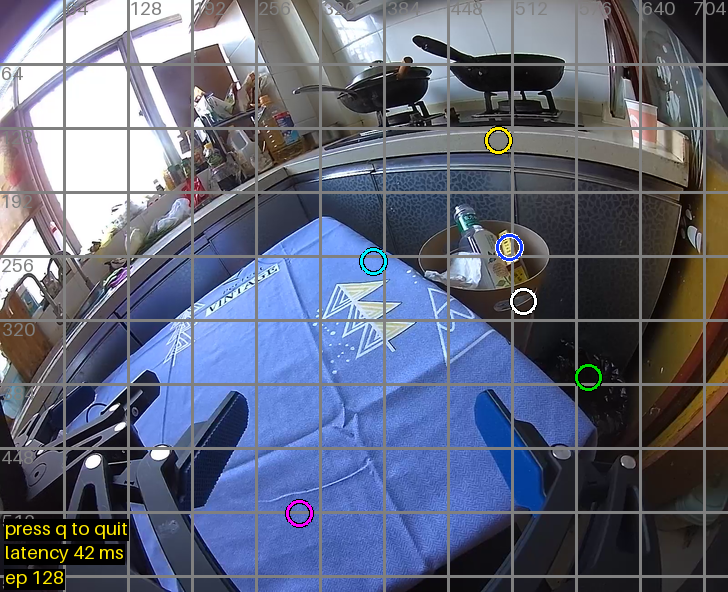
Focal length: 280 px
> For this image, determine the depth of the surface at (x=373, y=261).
about 394 millimetres
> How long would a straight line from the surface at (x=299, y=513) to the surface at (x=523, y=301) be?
about 371 millimetres
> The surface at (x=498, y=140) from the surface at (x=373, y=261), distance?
about 336 millimetres
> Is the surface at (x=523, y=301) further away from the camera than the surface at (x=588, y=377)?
no
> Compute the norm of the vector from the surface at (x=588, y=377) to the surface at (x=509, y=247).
about 472 millimetres
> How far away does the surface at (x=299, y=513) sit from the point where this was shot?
about 187 millimetres
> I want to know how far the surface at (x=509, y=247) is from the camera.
about 373 millimetres
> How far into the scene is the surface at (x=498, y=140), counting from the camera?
about 391 millimetres
